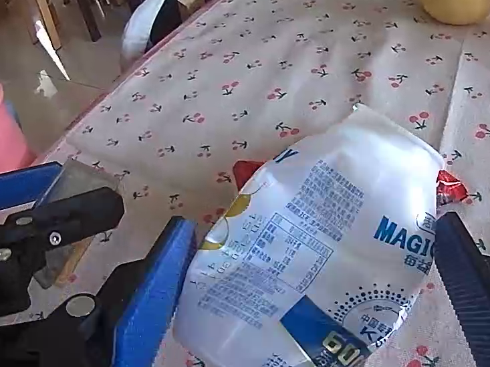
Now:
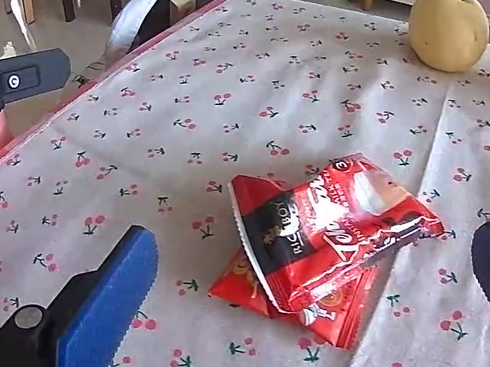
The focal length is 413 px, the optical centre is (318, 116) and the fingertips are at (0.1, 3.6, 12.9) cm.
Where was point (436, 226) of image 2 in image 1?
[457, 190]
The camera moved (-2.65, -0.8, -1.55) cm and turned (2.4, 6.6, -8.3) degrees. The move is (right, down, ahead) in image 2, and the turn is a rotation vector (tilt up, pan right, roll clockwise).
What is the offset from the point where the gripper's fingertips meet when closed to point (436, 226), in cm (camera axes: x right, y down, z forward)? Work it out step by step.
In image 1: (457, 190)
Lens distortion: small
With the camera's turn undone = (457, 190) rotated by (-2.4, -6.6, 8.3) degrees = (394, 221)
Disparity in x = 394 - 436 = -42 px
Pixels from centre = 394 - 318 = 76 px
Depth = (focal length · move right - pixels from centre · move ahead) / disparity = (413 · (-2.65) - 76 · (-1.55)) / (-42) = (-1094.45 - (-117.8)) / (-42) = -976.65 / (-42) = 23.3 cm
Right of the camera ≈ 7.1 cm
Down from the camera ≈ 6.6 cm
From the fingertips = (right, down, depth) - fingertips = (7.1, 6.6, 23.3) - (0.1, 3.6, 12.9) = (7.0, 3.0, 10.4) cm
Between the fingers? no
